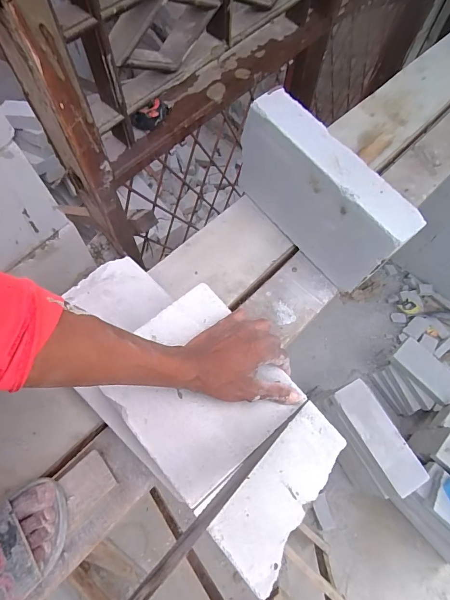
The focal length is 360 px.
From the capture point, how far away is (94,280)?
0.579 m

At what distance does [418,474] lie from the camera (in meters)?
1.921

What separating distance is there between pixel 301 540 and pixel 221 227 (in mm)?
2322

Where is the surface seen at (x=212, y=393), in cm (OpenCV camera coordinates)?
(-1.4, 11.0, 42.2)

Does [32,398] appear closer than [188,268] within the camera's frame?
Yes

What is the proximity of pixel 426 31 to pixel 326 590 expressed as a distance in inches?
100.61

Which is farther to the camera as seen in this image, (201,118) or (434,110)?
(434,110)

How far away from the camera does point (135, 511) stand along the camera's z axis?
2.343 meters

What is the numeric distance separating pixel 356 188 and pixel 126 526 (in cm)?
253.6

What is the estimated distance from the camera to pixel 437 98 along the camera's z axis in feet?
3.412

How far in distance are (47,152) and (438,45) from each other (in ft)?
6.640

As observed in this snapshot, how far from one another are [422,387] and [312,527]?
1.184 m

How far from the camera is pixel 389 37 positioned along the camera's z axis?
1.564 metres

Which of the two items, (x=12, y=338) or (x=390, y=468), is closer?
(x=12, y=338)

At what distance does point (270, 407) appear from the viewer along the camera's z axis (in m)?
0.467

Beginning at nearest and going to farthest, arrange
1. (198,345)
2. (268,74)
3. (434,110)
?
(198,345) → (268,74) → (434,110)

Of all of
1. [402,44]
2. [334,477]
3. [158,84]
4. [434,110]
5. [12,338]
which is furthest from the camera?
[334,477]

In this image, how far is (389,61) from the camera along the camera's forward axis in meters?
1.686

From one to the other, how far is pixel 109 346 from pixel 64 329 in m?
0.046

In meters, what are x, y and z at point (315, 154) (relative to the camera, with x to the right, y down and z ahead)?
(0.145, -0.234, 0.577)

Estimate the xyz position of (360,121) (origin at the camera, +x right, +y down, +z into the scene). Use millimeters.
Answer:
(352, -465, 931)

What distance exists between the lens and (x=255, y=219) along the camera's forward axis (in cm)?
76.3

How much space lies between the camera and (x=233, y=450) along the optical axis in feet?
1.465
